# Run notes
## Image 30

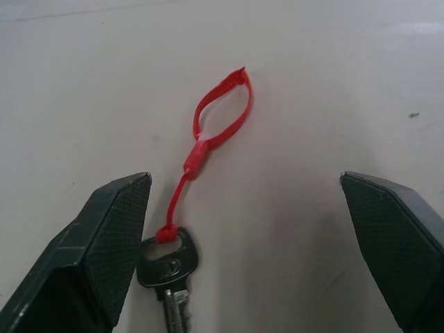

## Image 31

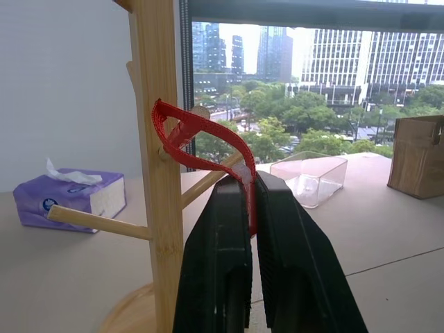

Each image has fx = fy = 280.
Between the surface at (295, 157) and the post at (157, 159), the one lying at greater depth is the surface at (295, 157).
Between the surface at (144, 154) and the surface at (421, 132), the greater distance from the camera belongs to the surface at (421, 132).
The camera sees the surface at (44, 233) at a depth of 0.40m.
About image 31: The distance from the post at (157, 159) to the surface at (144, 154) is 0.01m.
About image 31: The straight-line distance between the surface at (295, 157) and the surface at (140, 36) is 0.47m.
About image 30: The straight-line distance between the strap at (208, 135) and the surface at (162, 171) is 0.03m.
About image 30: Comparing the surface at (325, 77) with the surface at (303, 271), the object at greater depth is the surface at (325, 77).
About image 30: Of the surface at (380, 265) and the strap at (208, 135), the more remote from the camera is the strap at (208, 135).
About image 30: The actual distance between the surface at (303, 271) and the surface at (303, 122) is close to 0.07m.
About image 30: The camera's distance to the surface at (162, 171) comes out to 0.12m.
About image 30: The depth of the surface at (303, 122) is 0.13m.
